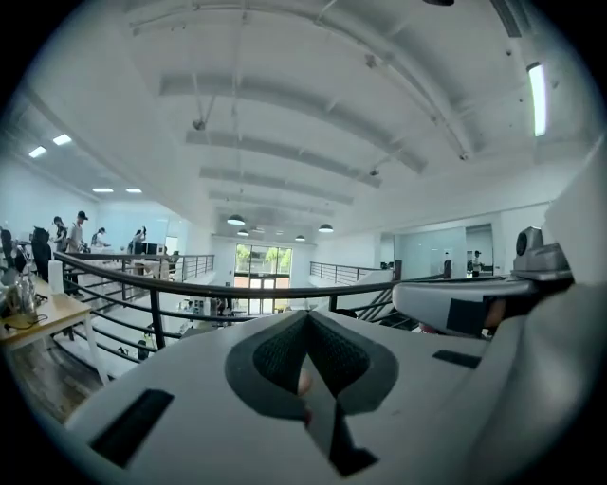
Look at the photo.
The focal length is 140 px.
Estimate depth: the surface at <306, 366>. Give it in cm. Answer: 54.7 cm.
